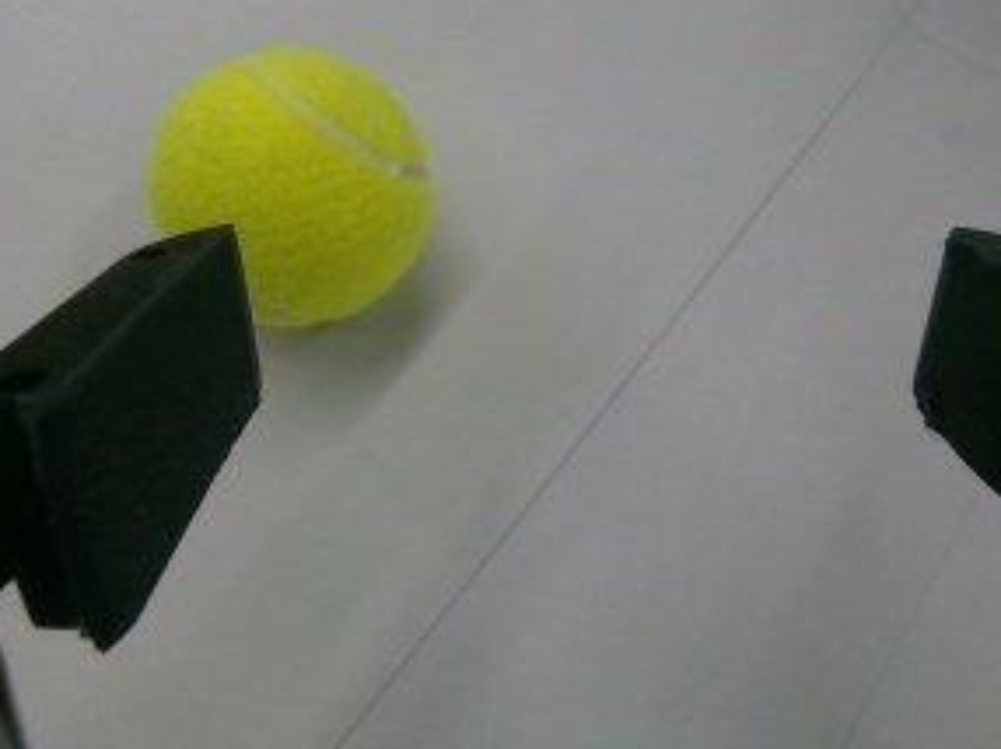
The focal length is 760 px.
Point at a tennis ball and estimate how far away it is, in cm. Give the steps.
Location: (288, 159)
Edges: (194, 85), (399, 276)
Apparent span = √((399 − 194)² + (276 − 85)²) = 280 px
True span ≈ 6.1 cm
Depth = focal length × true span ÷ apparent span = 760 × 6.1 ÷ 280 = 16.6 cm
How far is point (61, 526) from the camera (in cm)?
6.4
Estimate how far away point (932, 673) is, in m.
0.185
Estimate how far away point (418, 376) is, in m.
0.205
